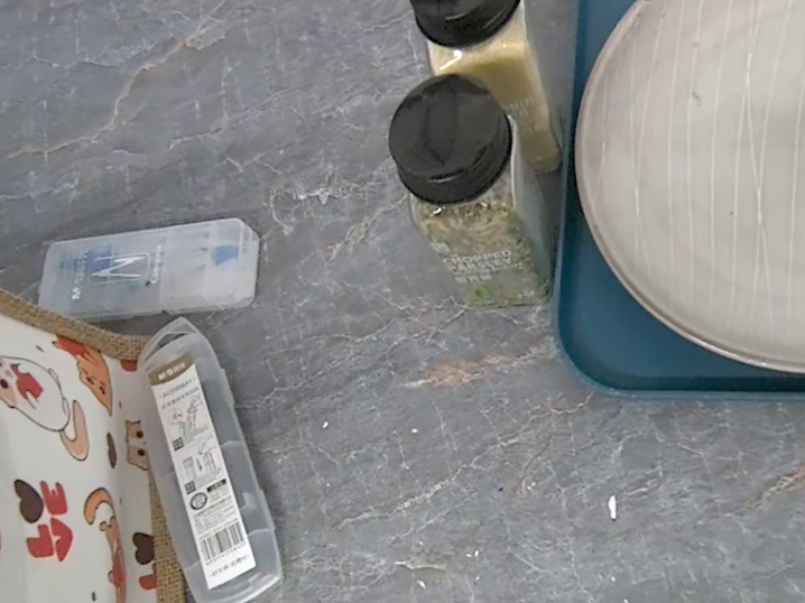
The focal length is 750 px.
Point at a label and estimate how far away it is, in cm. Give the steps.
Location: (176, 385)
Opposite edges: (169, 365), (232, 578)
Size in the image = √((232 - 169)² + (578 - 365)²) = 222 px
True size ≈ 11.3 cm
Distance = focal length × true size / size in the image = 750 × 11.3 / 222 = 38.2 cm
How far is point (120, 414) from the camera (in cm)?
37.8
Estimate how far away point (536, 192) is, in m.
0.318
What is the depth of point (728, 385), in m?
0.318
